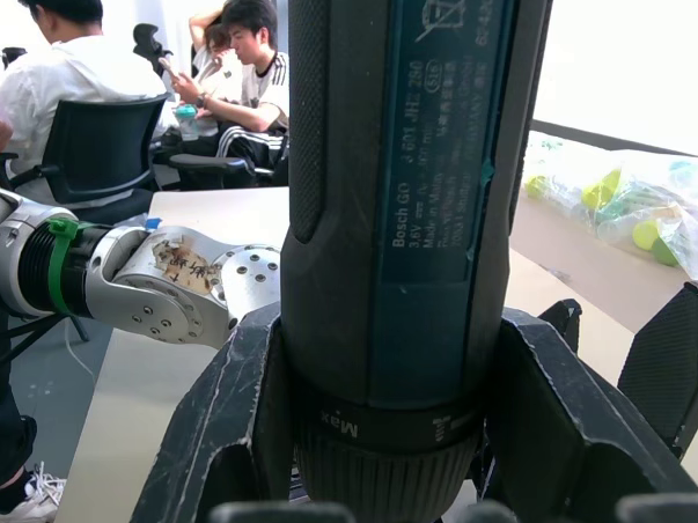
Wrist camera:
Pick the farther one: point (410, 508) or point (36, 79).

point (36, 79)

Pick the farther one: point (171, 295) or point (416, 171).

point (171, 295)

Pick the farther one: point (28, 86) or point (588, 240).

point (28, 86)

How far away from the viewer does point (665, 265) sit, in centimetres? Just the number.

47.6

